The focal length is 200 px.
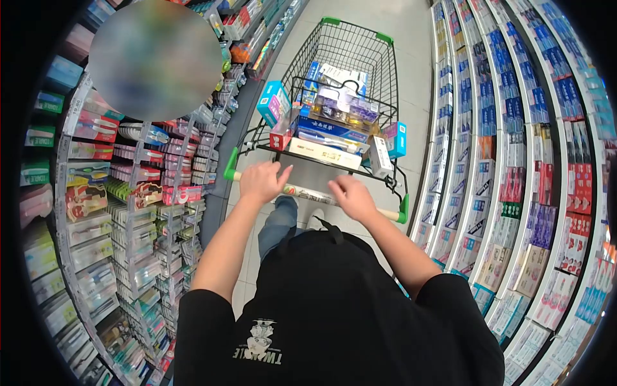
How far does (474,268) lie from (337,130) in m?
1.019

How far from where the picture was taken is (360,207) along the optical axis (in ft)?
1.498

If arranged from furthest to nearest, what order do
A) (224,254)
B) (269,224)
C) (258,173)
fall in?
1. (269,224)
2. (258,173)
3. (224,254)

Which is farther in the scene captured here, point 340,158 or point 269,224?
point 269,224

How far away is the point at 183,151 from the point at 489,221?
1.521 meters

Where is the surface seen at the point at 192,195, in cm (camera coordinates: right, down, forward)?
(-67.9, -2.5, 86.1)

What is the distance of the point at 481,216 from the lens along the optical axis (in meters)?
0.876

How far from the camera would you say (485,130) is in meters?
0.884

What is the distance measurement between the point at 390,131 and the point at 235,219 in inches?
21.27

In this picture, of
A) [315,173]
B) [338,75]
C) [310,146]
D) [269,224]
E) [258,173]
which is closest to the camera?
[258,173]

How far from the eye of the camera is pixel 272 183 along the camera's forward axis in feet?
1.492

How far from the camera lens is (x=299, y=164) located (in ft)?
4.203

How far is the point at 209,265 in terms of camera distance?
294 millimetres

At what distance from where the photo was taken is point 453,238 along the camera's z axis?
1.059 meters

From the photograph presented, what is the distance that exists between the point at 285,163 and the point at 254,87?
2.093 feet

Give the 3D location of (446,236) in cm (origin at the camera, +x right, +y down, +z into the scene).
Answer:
(83.5, 24.5, 113.5)

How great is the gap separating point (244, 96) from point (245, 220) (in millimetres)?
1178

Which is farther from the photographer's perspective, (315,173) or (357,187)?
(315,173)

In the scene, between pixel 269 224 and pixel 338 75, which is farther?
pixel 338 75

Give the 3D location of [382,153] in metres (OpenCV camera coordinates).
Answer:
(0.187, -0.145, 0.586)

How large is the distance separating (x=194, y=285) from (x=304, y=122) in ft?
1.699

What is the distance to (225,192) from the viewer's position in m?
1.248

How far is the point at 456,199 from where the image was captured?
1.121 metres
